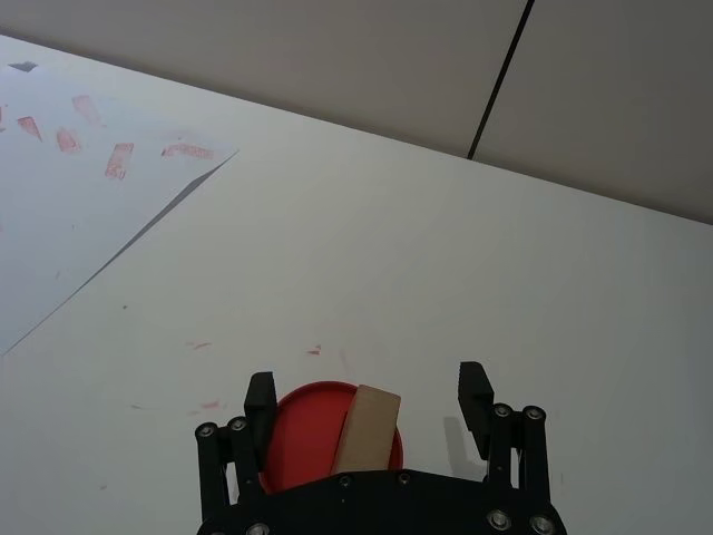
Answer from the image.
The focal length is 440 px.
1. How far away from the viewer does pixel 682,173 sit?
Somewhere near 37.8 centimeters.
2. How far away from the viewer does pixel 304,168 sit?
Somewhere near 33.8 centimeters.
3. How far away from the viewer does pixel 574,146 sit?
Somewhere near 38.2 centimeters.
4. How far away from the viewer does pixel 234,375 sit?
Somewhere near 23.3 centimeters.
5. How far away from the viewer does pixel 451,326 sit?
Somewhere near 27.3 centimeters.
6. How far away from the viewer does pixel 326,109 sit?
Somewhere near 40.5 centimeters.
